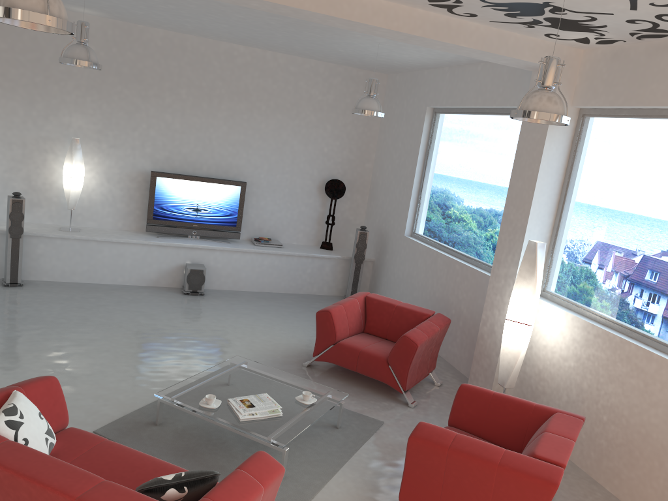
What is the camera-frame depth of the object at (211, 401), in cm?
438.4
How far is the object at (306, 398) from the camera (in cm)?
468.8
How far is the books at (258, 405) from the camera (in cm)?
444.1
